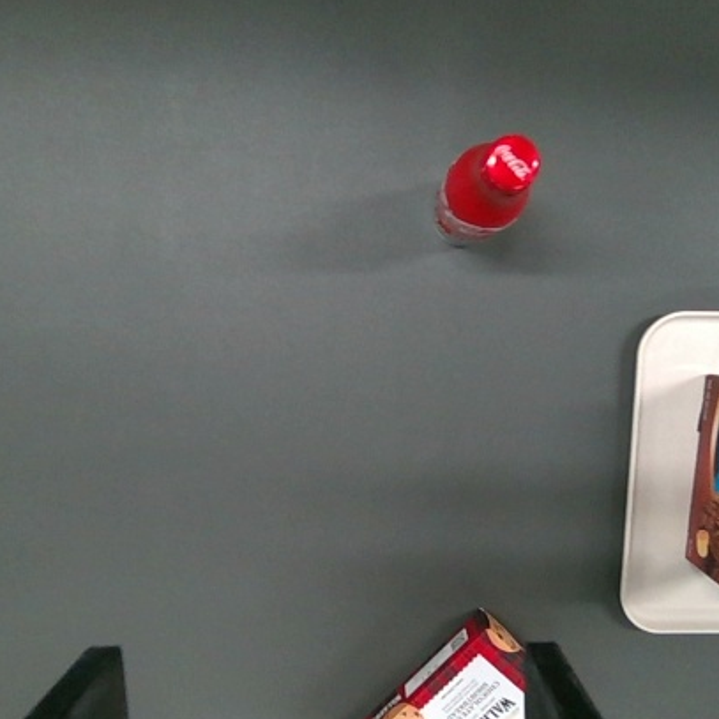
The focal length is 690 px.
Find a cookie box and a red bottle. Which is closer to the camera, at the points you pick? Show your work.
Cookie box: pixel (456, 712), depth: about 52.4 cm
Red bottle: pixel (483, 195), depth: about 36.7 cm
Comparison: 36.7 < 52.4
Closer to the camera: red bottle
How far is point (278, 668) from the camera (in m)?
0.567
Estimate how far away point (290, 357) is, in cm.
52.0
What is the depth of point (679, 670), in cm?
57.0
